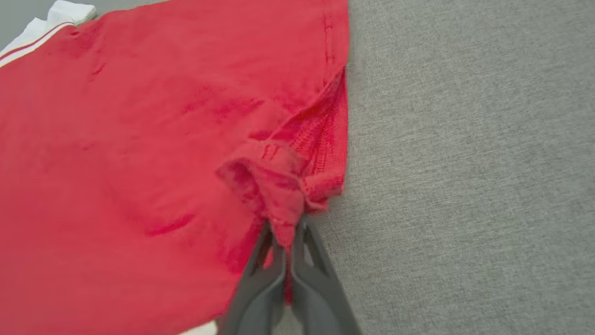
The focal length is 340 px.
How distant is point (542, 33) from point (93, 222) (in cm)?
30.1

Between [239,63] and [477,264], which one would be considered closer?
[477,264]

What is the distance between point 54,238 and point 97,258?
0.04 m

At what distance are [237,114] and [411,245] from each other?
130 mm

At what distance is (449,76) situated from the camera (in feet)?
0.69

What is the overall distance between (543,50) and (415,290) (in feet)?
0.53

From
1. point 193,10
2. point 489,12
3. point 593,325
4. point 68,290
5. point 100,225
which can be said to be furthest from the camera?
point 193,10

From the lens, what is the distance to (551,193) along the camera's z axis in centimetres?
16.8

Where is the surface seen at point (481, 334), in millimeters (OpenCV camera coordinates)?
(81, 73, 146)

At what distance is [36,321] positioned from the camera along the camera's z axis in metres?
0.17

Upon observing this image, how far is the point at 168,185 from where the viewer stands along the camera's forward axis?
20.2 centimetres

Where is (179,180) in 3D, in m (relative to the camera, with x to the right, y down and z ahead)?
(-0.072, 0.008, 0.202)

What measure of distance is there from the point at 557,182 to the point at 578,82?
0.07 metres

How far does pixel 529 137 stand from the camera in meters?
0.18

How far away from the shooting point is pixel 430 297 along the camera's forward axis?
0.15 metres

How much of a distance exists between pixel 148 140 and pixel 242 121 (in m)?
0.07

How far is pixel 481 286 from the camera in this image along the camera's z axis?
0.506 ft

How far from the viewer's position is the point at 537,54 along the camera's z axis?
0.686ft

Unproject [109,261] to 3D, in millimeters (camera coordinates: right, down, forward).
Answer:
(-110, 55, 186)

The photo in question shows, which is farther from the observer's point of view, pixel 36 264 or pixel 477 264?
pixel 36 264

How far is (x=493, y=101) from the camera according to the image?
19.7 centimetres

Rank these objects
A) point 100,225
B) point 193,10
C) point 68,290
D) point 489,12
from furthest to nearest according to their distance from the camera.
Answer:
point 193,10 > point 489,12 > point 100,225 > point 68,290
